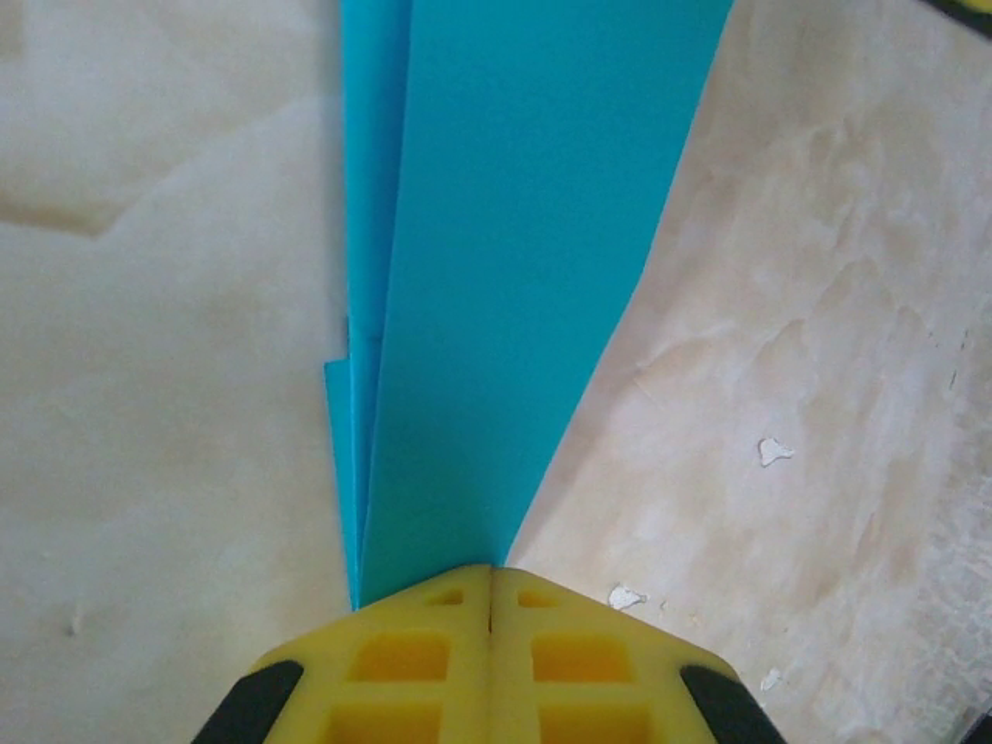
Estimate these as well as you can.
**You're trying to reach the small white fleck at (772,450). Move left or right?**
Right, no doubt.

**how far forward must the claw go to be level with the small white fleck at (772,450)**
5.1cm or so.

